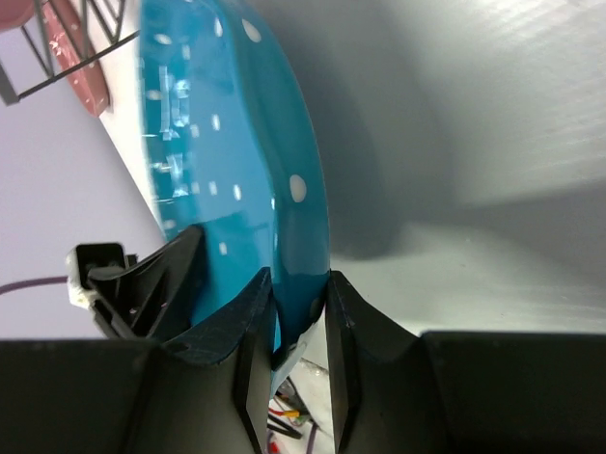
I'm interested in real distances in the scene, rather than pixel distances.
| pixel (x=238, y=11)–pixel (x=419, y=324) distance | 16.1 centimeters |
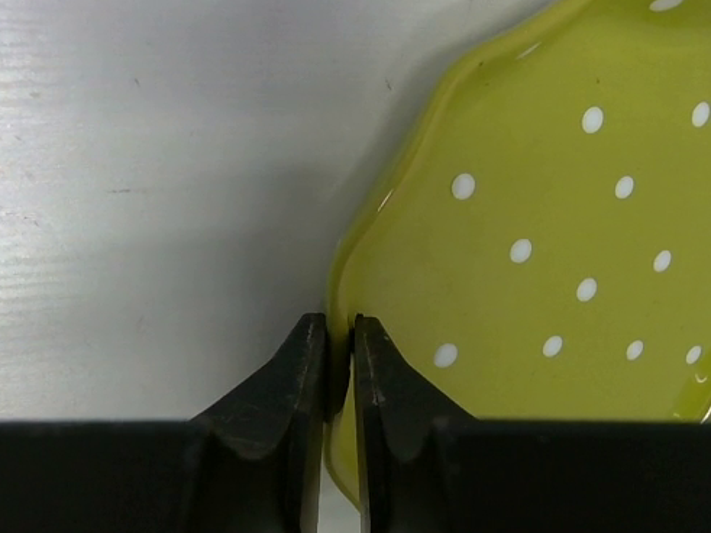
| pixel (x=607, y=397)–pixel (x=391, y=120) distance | 12.4 centimeters |
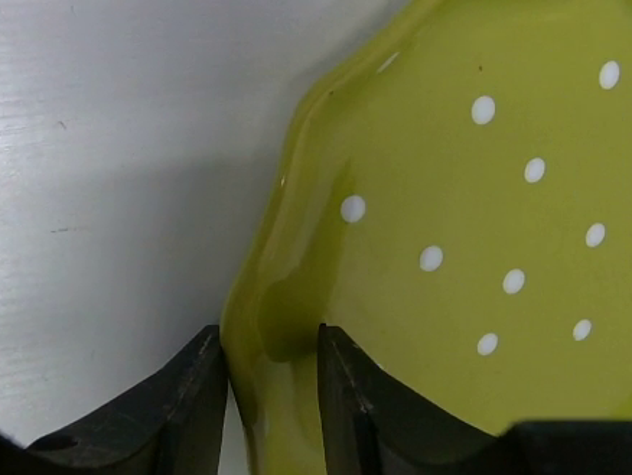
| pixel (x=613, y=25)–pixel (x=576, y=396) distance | 11.1 centimeters |
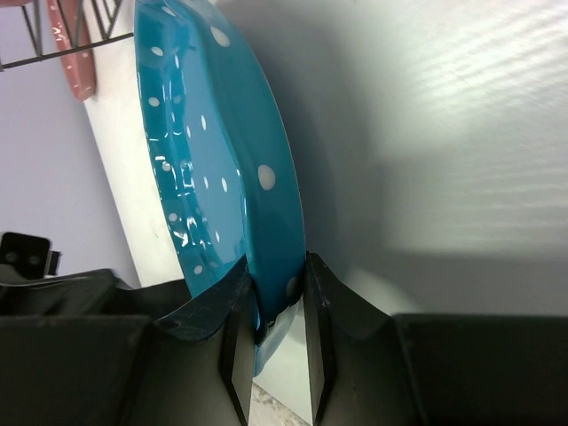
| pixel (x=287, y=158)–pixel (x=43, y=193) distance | 73.0 centimeters |
